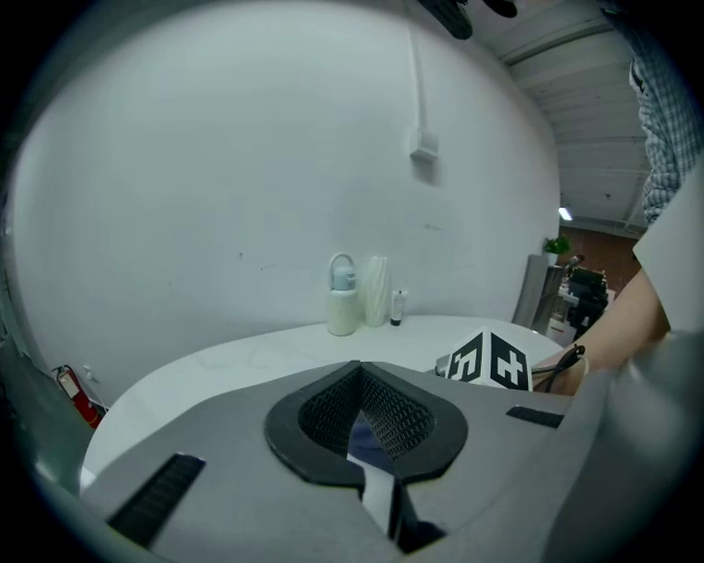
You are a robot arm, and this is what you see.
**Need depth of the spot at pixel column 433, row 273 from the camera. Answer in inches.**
22.8

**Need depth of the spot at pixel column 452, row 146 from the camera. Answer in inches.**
18.3

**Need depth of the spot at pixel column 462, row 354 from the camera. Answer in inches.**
5.9

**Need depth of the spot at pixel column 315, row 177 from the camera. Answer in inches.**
15.3

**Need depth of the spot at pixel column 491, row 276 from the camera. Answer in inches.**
27.7

